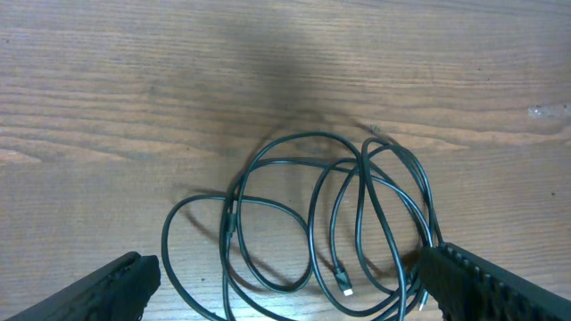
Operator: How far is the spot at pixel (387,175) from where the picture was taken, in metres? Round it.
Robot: 0.31 metres.
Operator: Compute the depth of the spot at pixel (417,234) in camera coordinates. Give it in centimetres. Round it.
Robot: 31 centimetres.
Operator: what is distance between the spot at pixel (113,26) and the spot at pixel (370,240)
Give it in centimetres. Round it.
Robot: 35 centimetres.
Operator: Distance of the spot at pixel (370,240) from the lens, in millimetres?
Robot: 296 millimetres.
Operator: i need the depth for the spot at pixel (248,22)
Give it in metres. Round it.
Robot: 0.33 metres.
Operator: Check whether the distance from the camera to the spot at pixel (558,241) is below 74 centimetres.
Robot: Yes.
